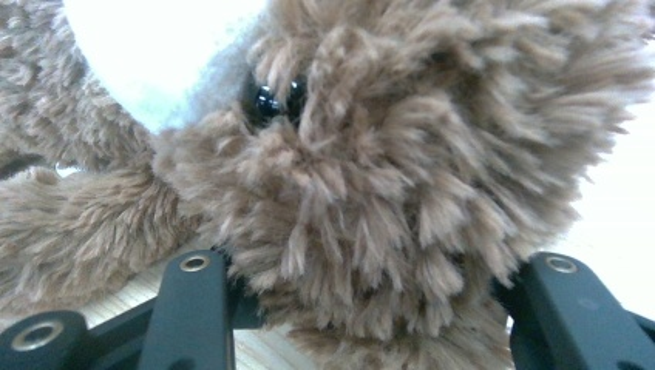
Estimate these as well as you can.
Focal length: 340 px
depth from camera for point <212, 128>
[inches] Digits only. 2.6
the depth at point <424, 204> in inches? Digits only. 2.4
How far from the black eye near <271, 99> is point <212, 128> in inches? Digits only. 0.5
